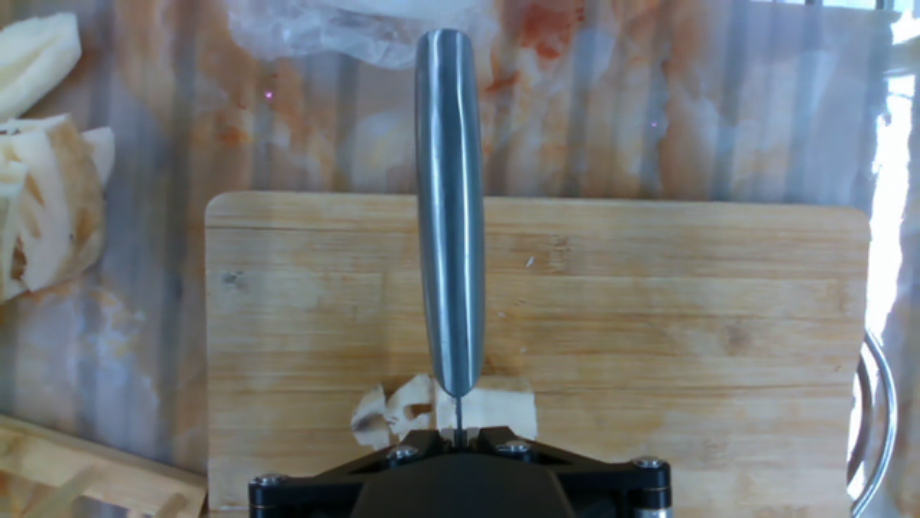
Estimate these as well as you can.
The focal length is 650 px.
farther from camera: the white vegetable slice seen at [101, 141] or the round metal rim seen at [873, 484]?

round metal rim

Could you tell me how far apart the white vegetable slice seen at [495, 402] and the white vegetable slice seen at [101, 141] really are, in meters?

0.223

